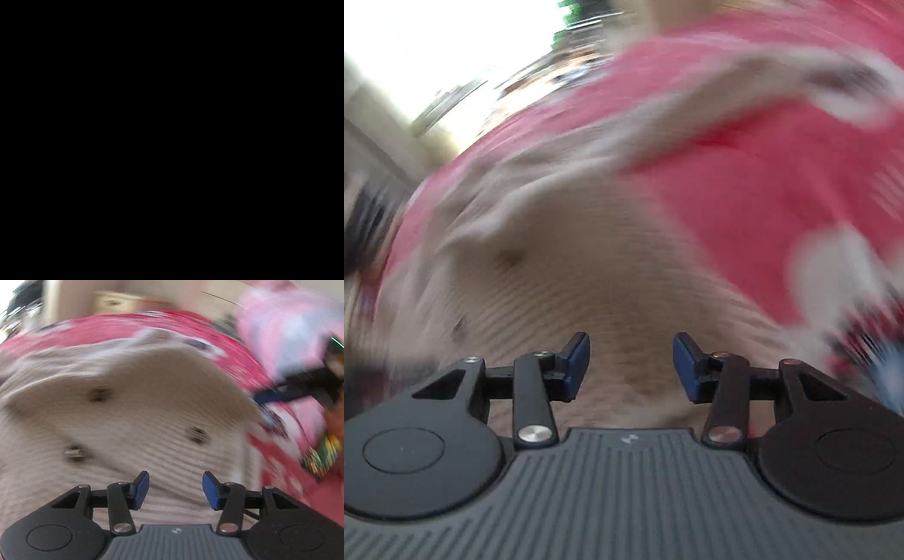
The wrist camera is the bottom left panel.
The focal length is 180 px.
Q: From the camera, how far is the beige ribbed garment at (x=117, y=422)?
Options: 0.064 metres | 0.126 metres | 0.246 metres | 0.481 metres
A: 0.246 metres
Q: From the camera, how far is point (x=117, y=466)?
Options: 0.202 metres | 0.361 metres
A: 0.202 metres
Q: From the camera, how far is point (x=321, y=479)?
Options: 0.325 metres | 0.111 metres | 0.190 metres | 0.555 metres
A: 0.325 metres
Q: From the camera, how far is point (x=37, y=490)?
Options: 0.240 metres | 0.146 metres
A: 0.146 metres
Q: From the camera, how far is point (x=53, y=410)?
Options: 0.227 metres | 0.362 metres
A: 0.227 metres
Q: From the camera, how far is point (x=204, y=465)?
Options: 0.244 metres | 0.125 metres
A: 0.244 metres
